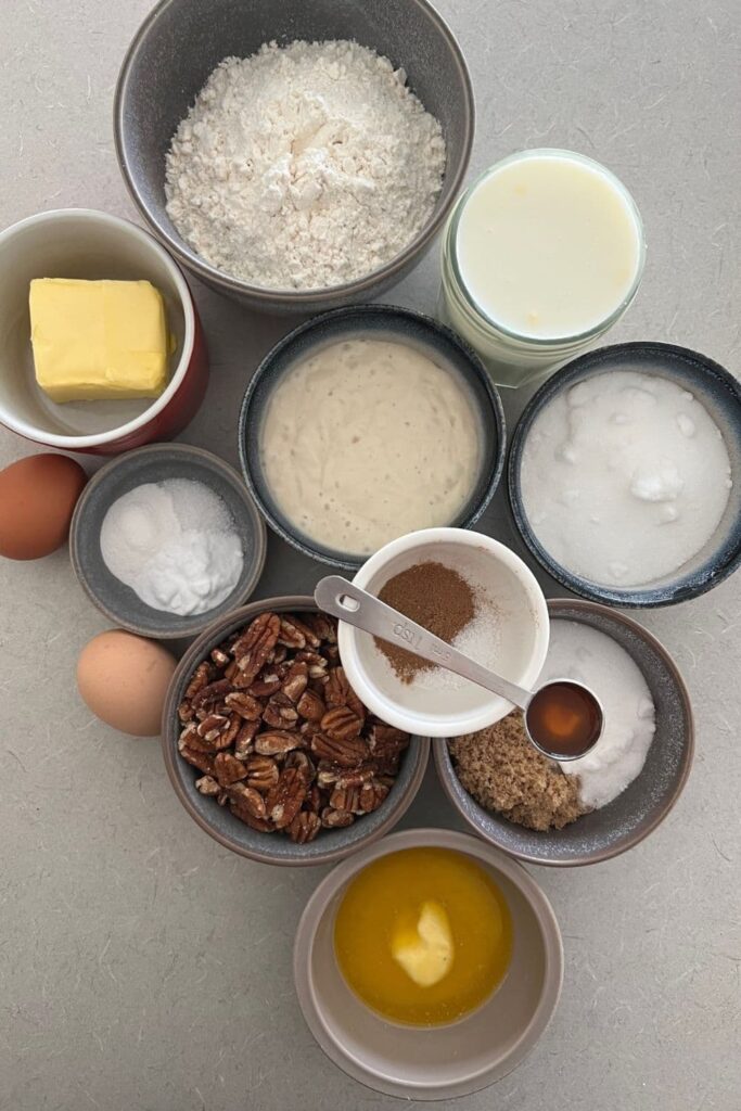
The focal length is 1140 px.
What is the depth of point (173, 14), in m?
0.426
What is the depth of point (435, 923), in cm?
46.7
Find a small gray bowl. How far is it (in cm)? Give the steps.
Pixel: (635, 796)
Opposite edges: (535, 864), (669, 656)
Span in the image = √((669 - 535)² + (864 - 656)²) = 247 px
True span ≈ 10.0 cm
Depth = focal length × true span / span in the image = 1140 × 10.0 / 247 = 46.2 cm
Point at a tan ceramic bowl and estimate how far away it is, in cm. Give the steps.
Pixel: (454, 1043)
Opposite edges: (305, 1016), (562, 960)
Span in the image = √((562 - 305)² + (1016 - 960)²) = 263 px
True span ≈ 10.5 cm
Depth = focal length × true span / span in the image = 1140 × 10.5 / 263 = 45.5 cm
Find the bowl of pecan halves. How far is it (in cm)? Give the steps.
Pixel: (282, 739)
Opposite edges: (204, 633), (358, 845)
Span in the image = √((358 - 204)² + (845 - 633)²) = 262 px
True span ≈ 10.6 cm
Depth = focal length × true span / span in the image = 1140 × 10.6 / 262 = 46.1 cm
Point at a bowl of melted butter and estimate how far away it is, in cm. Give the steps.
Pixel: (428, 965)
Opposite edges: (341, 1067), (514, 863)
Span in the image = √((514 - 341)² + (1067 - 863)²) = 267 px
True span ≈ 11.0 cm
Depth = focal length × true span / span in the image = 1140 × 11.0 / 267 = 47.0 cm
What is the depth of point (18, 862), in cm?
50.2
